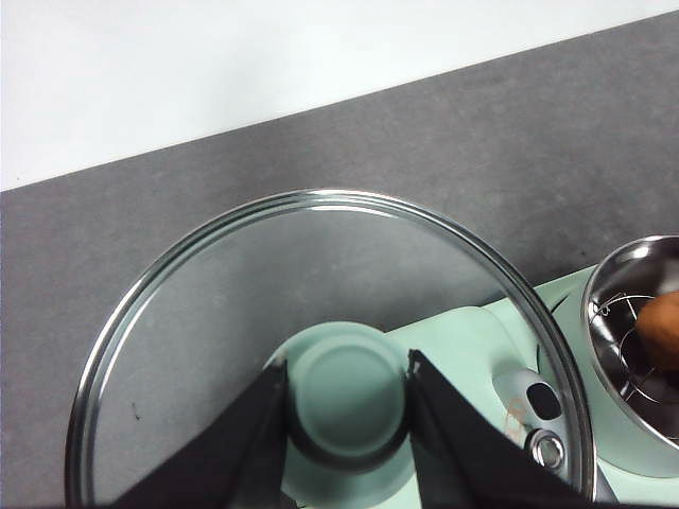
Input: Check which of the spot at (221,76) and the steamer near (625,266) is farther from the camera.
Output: spot at (221,76)
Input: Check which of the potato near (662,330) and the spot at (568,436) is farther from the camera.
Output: potato near (662,330)
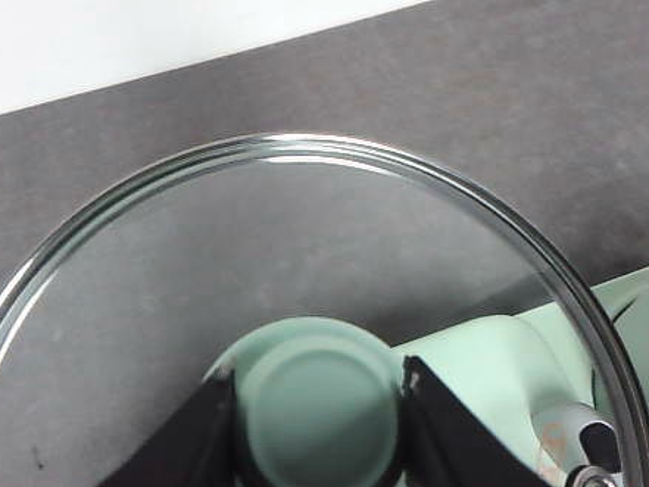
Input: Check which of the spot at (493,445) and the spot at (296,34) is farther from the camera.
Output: spot at (296,34)
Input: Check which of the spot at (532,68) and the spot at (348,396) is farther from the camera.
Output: spot at (532,68)
